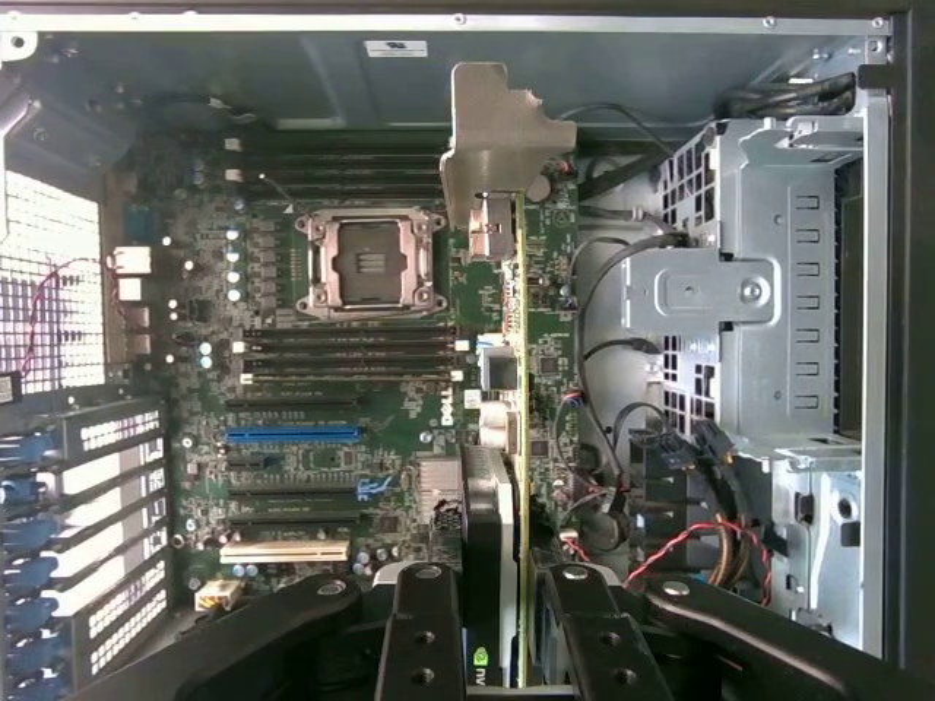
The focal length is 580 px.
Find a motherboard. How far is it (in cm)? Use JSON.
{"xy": [342, 336], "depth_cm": 39.5}
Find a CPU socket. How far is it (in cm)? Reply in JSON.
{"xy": [368, 254], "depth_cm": 39.4}
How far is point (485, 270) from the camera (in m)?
0.40
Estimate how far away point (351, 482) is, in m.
0.40
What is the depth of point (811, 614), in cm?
32.0
